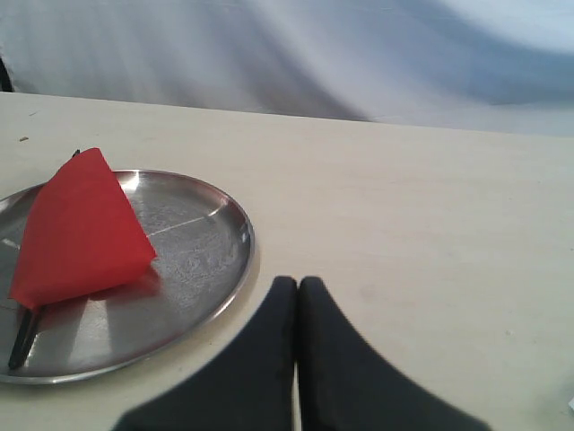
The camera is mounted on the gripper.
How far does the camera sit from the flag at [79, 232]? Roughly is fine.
Close to 0.37 meters.
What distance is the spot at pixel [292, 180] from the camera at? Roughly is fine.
Roughly 0.53 meters.
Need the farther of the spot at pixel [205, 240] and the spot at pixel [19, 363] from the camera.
My answer is the spot at pixel [205, 240].
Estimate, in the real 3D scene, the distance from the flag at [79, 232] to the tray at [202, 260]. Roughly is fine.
My estimate is 0.10 meters.
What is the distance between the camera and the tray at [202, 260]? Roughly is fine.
Looks like 0.40 meters.
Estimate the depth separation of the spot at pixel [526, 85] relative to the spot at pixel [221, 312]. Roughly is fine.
Looks like 0.63 meters.
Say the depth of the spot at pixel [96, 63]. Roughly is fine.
Roughly 1.09 meters from the viewpoint.
